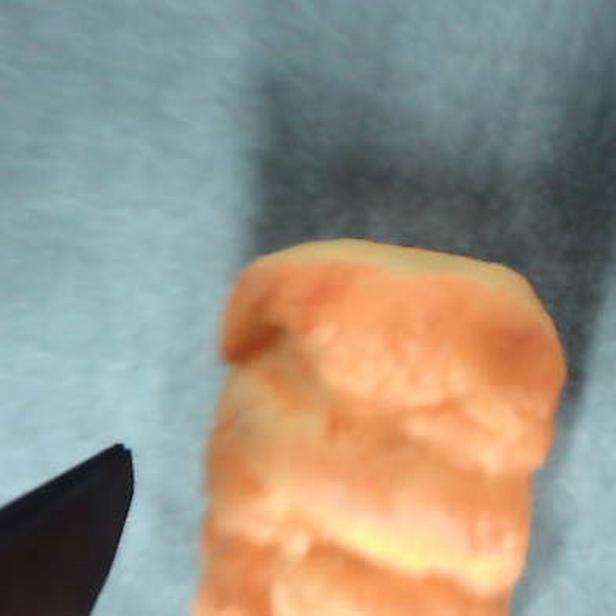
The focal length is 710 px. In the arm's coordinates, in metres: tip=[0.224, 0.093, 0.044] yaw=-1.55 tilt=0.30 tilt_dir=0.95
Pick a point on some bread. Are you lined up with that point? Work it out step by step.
Bread: pixel (381, 456)
Where the gripper would land: (382, 464)
Gap right in the image ≈ 0.003 m
Gap up in the image ≈ 0.010 m
Image right, in the arm's axes = (cos(yaw), sin(yaw)) = (cos(-1.55), sin(-1.55)) = (0.021, -1.000)
Image up, in the arm's axes = (-sin(yaw), cos(yaw)) = (1.000, 0.021)
Move = gap right · image right + gap up · image up = 0.003 · (0.021, -1.000) + 0.010 · (1.000, 0.021) = (0.010, -0.003) m
Goal = tip + move = (0.224, 0.093) + (0.010, -0.003) = (0.234, 0.090) m
Distance to move = √(0.010² + (-0.003)²) = 0.010 m
Lined up (within 0.02 m)? 0.010 < 0.02, so yes
